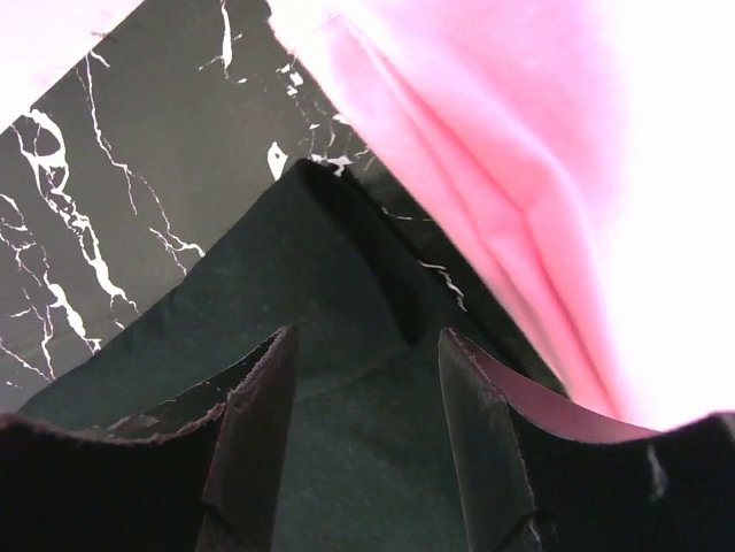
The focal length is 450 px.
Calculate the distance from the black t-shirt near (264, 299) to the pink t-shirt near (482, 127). ~10.3 cm
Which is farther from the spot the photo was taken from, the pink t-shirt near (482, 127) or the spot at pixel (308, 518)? the spot at pixel (308, 518)
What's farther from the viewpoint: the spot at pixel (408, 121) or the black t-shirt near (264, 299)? the black t-shirt near (264, 299)
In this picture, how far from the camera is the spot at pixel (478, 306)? ~15.5 cm
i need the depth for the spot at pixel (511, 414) ~8.0 cm
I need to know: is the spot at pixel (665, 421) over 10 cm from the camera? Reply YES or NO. YES
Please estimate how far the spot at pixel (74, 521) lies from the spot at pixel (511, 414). ~6.5 cm
